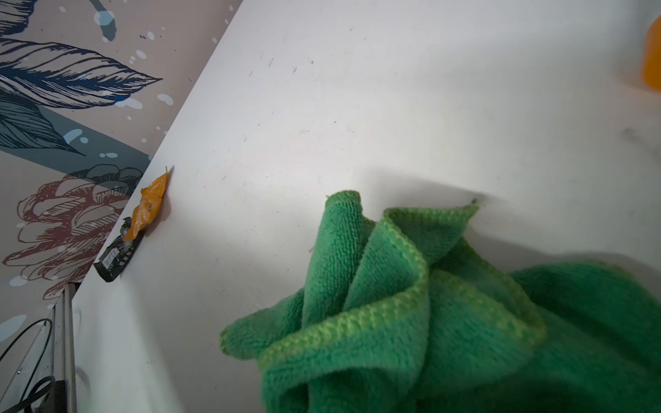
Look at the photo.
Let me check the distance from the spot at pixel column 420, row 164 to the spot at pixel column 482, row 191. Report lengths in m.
0.029 meters

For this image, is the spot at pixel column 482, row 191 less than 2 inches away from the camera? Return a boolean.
False

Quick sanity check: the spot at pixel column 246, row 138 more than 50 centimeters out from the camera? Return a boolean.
False

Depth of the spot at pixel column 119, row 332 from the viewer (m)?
0.258 meters

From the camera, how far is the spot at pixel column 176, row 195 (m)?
0.285 meters

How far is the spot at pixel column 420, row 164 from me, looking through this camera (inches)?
4.5 inches

